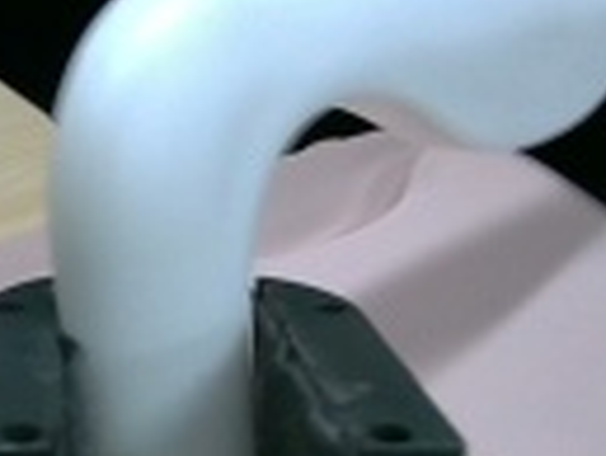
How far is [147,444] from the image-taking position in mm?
91

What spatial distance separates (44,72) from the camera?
1345 millimetres

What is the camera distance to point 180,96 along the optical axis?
0.090 metres

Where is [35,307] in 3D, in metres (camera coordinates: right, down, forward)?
(-0.026, 0.008, 0.096)

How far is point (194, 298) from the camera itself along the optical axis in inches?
3.62

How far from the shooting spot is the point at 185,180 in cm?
9.0

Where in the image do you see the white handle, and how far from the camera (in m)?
[190, 312], 0.092 m

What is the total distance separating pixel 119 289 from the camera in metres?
0.089

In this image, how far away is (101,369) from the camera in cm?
9.0

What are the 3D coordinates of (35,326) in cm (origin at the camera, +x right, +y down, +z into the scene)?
(-2.5, 0.9, 9.2)

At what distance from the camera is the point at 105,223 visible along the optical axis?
8.8cm
